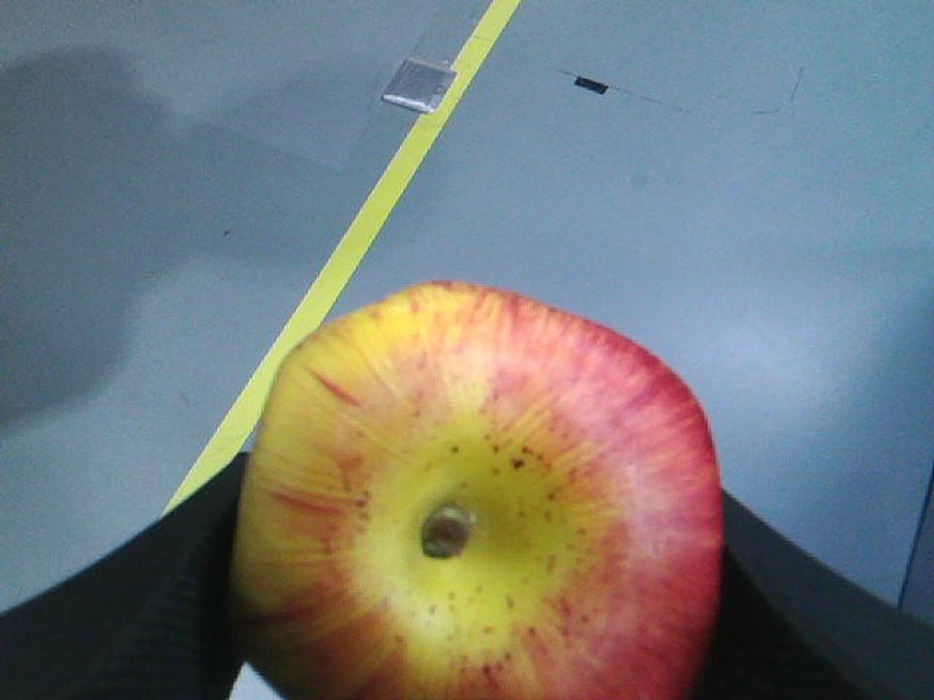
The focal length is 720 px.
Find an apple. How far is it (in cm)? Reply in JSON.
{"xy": [475, 503], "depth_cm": 9.0}
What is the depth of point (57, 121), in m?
1.49
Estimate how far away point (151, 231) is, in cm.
134.1
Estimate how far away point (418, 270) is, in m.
1.22
